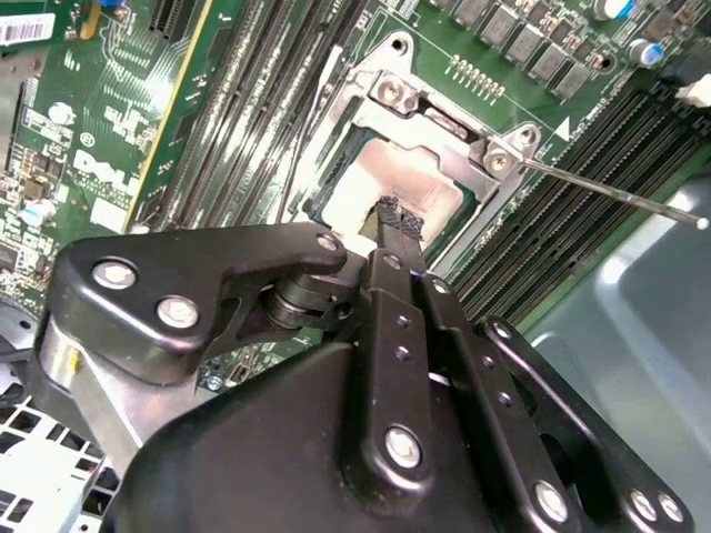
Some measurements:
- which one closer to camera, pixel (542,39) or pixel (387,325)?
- Should be pixel (387,325).
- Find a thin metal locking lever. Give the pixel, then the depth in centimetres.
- (613,192), 11.6 cm
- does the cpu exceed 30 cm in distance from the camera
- No.
